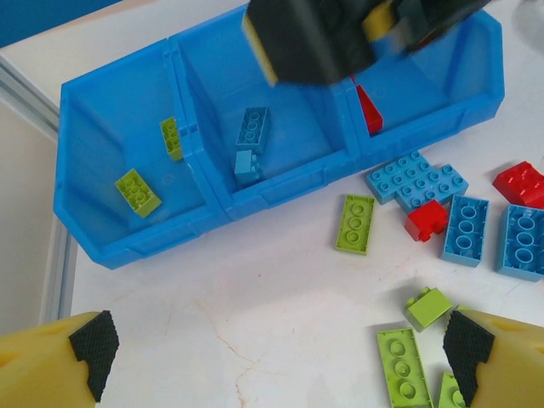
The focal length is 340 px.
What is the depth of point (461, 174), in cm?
35.9
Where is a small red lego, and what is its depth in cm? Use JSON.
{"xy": [375, 121], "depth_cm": 39.2}
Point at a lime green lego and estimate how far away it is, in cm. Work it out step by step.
Position in the image: (403, 367)
Endpoints: (385, 374), (422, 366)
Span in the image = √((422 - 385)² + (374 - 366)²) = 38 px
Real span ≈ 3.1 cm
Distance from the camera = focal length · real span / span in the image = 340 · 3.1 / 38 = 27.7 cm
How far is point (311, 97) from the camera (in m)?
0.43
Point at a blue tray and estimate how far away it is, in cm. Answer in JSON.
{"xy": [218, 61], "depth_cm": 46.1}
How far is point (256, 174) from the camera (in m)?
0.40
